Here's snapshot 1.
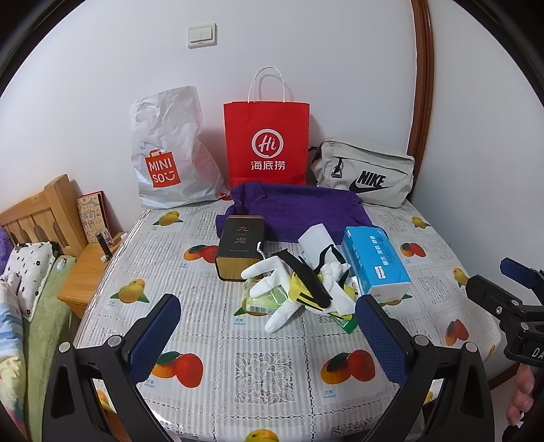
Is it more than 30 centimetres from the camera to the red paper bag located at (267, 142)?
Yes

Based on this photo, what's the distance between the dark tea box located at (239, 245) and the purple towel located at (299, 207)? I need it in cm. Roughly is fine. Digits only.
27

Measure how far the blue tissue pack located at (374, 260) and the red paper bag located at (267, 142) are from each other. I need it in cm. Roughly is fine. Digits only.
40

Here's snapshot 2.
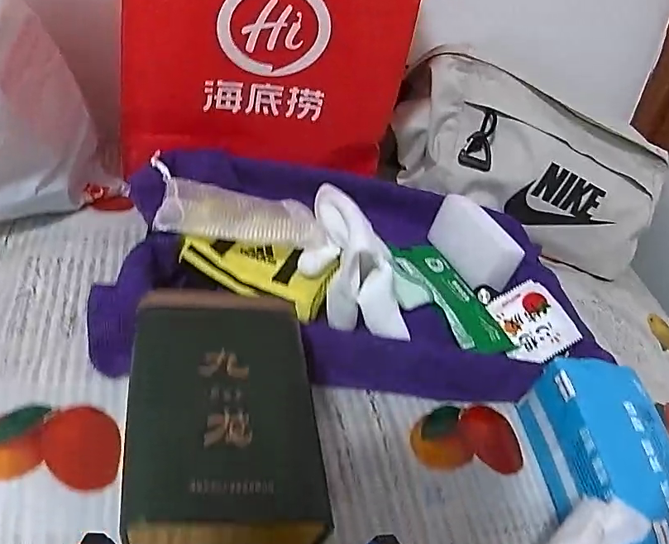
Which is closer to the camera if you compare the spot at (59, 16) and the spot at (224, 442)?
spot at (224, 442)

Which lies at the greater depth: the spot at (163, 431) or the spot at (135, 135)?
spot at (135, 135)

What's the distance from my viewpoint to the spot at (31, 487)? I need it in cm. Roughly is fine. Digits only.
19

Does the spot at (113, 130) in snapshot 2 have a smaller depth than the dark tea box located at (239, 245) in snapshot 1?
No

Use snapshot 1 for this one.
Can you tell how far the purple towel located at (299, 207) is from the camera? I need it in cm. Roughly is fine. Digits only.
56

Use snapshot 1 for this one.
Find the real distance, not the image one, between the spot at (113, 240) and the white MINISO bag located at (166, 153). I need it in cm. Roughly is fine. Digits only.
52

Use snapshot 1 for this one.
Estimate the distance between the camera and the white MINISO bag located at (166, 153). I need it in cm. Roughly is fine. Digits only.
43

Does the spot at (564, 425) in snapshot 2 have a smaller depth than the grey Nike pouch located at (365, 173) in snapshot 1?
Yes

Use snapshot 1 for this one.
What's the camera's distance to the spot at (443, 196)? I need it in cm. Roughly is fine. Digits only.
57

